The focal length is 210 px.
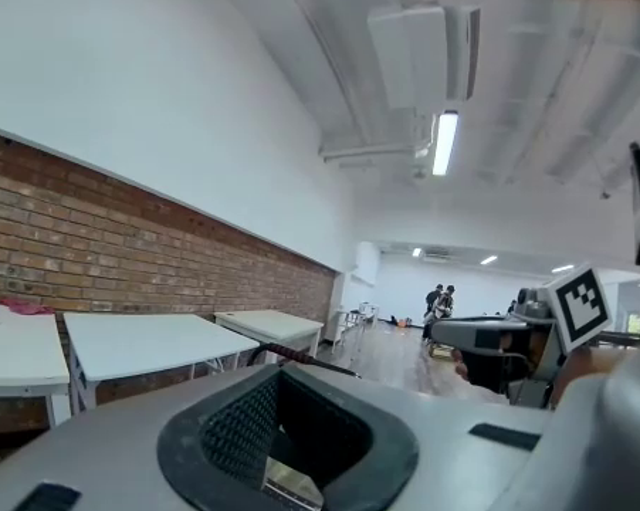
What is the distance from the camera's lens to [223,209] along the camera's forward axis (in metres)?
1.263

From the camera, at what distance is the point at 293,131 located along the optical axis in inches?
77.39

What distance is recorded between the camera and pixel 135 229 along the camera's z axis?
84.6cm

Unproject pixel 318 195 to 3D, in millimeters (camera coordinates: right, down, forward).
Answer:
(-6, -748, 2630)

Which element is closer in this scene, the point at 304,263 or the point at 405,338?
the point at 304,263

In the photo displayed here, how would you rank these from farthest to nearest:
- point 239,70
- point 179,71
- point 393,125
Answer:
point 393,125, point 239,70, point 179,71

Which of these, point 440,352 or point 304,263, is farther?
point 440,352

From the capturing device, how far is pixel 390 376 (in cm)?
274.8

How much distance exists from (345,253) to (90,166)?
11.955 ft

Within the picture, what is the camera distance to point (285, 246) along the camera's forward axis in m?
2.032

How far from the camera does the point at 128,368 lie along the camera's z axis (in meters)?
0.418

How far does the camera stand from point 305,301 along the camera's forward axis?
9.585ft

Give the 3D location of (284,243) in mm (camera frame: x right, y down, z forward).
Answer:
(-331, -116, 1997)

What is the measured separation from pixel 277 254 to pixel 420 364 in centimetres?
325.1

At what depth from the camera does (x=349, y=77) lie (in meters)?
1.925

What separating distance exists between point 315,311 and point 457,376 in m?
2.551

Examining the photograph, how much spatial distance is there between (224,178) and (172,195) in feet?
1.338

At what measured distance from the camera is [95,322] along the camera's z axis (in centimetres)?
57.8

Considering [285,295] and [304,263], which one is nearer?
[285,295]

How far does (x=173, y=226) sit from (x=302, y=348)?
2603mm

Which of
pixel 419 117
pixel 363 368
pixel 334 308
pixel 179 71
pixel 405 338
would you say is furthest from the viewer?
pixel 405 338

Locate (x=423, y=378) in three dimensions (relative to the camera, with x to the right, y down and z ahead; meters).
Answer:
(1.572, 1.752, 2.821)

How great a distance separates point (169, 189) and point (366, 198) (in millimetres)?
3745
